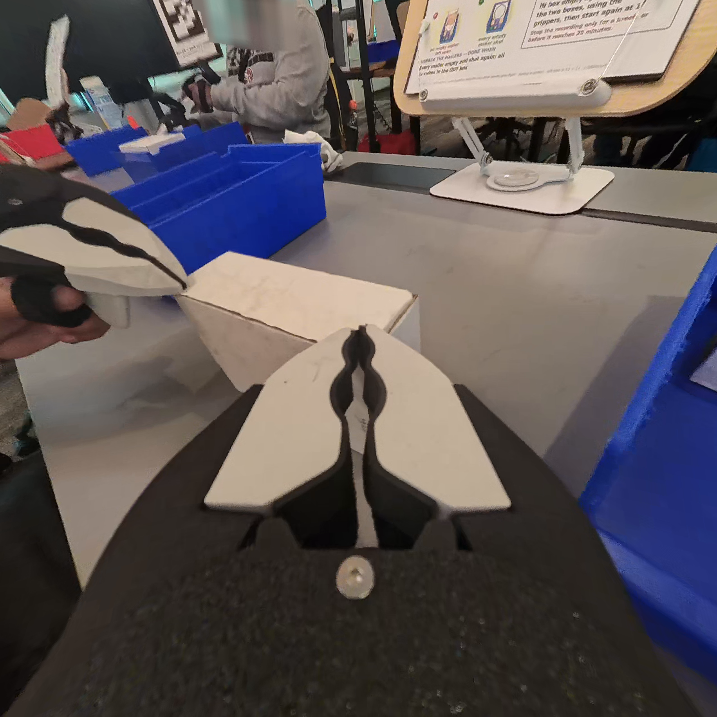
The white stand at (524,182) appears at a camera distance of 47 centimetres.
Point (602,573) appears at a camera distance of 5 centimetres.
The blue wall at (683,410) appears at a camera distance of 20 centimetres.
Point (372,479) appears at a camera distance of 7 centimetres.
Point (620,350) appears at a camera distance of 24 centimetres.
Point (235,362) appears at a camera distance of 22 centimetres.
